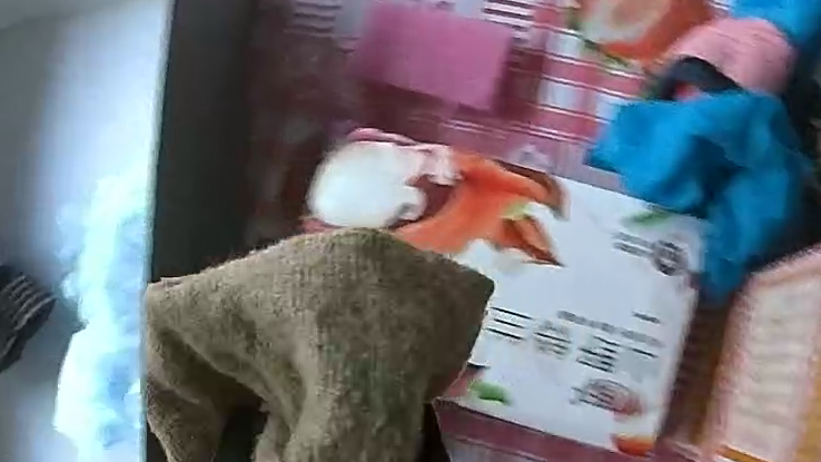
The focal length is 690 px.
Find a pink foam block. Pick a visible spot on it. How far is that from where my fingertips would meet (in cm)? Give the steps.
Where the fingertips would meet: at (338, 438), depth: about 12.9 cm
Pink foam block: at (414, 48), depth: about 30.7 cm
Ahead = object depth - fingertip depth = 30.7 - 12.9 = 17.8 cm
Right of the fingertips: about 3.7 cm
Down from the fingertips: about -12.9 cm
Straight-line distance = sqrt(ahead^2 + right^2 + down^2) = sqrt(17.8^2 + 3.7^2 + (-12.9)^2) = 22.3 cm
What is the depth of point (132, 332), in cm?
29.7
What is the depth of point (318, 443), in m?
0.09
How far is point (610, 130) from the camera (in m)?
0.25
